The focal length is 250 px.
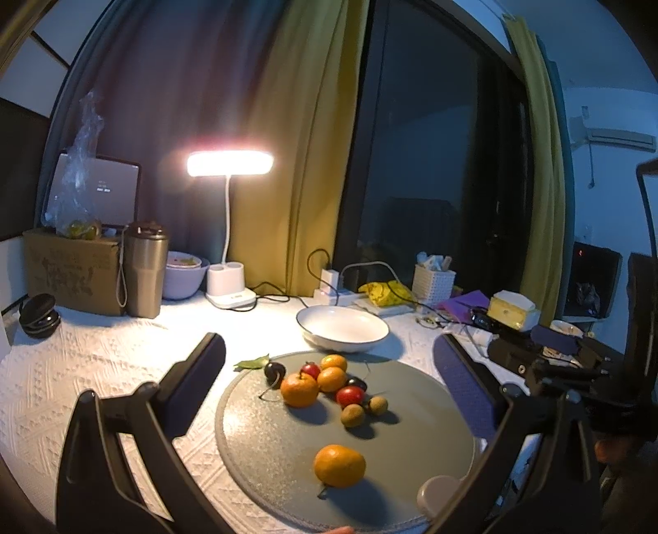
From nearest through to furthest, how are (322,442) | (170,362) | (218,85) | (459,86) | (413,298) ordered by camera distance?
1. (322,442)
2. (170,362)
3. (218,85)
4. (413,298)
5. (459,86)

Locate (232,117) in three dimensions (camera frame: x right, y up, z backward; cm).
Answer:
(-22.4, 35.3, -49.3)

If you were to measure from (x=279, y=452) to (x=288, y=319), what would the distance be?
332 millimetres

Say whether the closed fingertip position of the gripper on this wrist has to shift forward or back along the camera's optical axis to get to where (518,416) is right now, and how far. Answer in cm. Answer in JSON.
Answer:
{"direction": "back", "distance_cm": 8.2}

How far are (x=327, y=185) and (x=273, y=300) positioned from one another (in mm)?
307

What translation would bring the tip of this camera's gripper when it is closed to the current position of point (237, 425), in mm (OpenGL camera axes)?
(-91, -129, -77)

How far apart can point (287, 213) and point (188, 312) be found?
0.309 m

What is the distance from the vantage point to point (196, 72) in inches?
16.24

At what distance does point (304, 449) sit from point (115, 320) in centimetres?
36.7

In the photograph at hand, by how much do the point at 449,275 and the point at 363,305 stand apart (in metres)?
0.276

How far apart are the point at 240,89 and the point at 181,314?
0.531 m

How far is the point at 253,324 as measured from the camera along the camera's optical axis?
0.456 m

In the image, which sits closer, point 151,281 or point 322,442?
point 322,442

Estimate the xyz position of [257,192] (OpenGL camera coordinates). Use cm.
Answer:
(-15.7, 16.5, -53.7)

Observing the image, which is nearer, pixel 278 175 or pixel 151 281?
pixel 151 281

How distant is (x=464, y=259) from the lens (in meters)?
1.097

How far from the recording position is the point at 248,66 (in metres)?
0.462

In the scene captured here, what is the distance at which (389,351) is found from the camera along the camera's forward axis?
1.402 feet

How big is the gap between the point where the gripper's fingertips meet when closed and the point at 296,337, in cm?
32.6

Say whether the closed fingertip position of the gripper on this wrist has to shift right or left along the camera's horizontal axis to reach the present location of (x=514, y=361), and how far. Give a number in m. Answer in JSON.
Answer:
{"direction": "right", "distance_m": 0.127}

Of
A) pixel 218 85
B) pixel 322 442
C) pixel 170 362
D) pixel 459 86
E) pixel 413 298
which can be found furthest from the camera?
pixel 459 86

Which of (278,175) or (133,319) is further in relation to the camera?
(278,175)

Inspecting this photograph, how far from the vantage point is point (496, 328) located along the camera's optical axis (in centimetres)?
51.6

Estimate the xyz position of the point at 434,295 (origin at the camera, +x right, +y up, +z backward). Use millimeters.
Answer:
(305, -86, -667)

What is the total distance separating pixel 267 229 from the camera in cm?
57.3

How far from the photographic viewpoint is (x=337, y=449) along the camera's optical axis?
0.534 ft

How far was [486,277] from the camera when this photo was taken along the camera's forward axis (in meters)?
1.062
